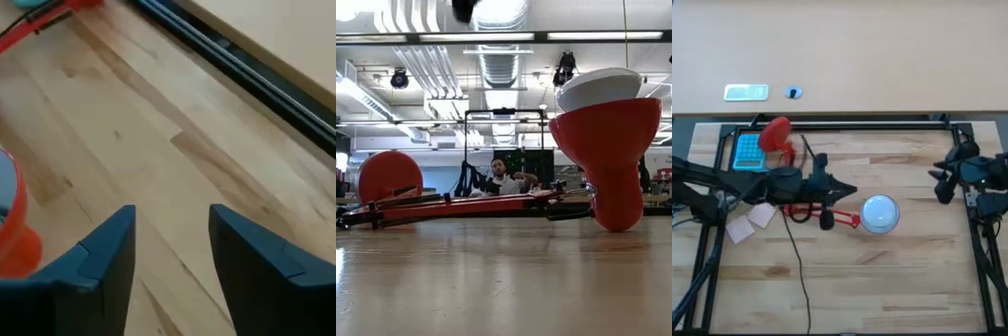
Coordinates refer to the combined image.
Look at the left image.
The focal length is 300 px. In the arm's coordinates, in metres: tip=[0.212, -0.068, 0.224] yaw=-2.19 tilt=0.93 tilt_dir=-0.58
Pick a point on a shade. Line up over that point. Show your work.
Shade: at (7, 224)
Spot straight below the gripper: (175, 311)
Offset right in the picture ≈ -0.116 m
Offset up in the picture ≈ 0.037 m
Picture right, in the arm's axes = (cos(yaw), sin(yaw)) = (cos(-2.19), sin(-2.19)) = (-0.580, -0.814)
Picture up, in the arm's axes = (-sin(yaw), cos(yaw)) = (0.814, -0.580)
Move = offset right × picture right + offset up × picture up = -0.116 × (-0.580, -0.814) + 0.037 × (0.814, -0.580) = (0.097, 0.073) m
Goal = tip + move = (0.212, -0.068) + (0.097, 0.073) = (0.309, 0.005) m
Length of the move = √(0.097² + 0.073²) = 0.121 m
Lined up before the move (within 0.02 m)? 0.121 ≥ 0.02, so no
